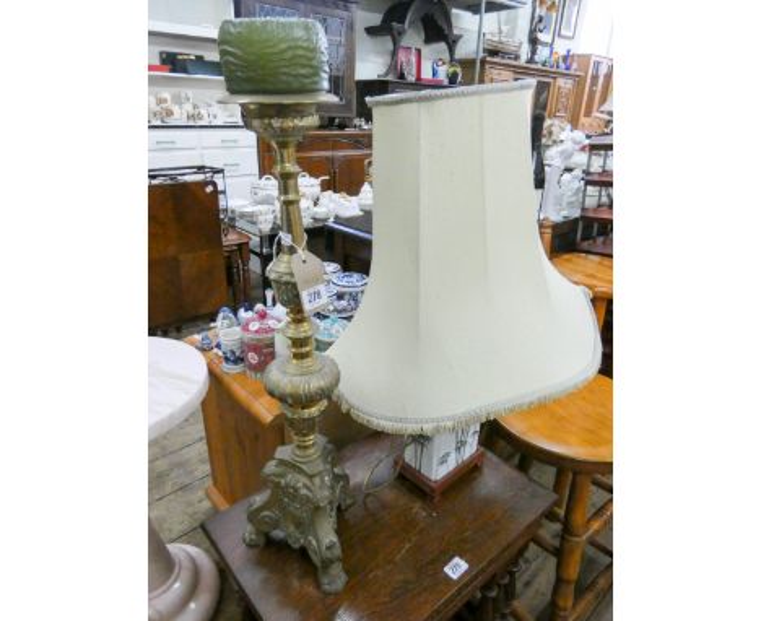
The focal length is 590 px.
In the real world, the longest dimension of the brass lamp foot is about 6.9 inches.
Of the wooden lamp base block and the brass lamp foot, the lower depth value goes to the brass lamp foot.
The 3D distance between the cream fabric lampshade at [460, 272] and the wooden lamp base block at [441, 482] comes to 13.9 inches.
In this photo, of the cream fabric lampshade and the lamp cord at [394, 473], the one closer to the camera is the cream fabric lampshade.
